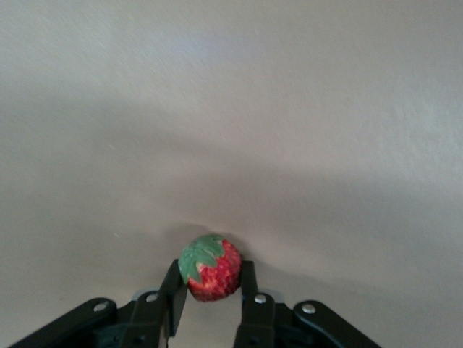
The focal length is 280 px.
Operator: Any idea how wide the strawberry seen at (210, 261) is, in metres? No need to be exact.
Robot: 0.03m
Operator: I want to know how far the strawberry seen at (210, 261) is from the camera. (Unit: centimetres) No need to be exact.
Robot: 14cm
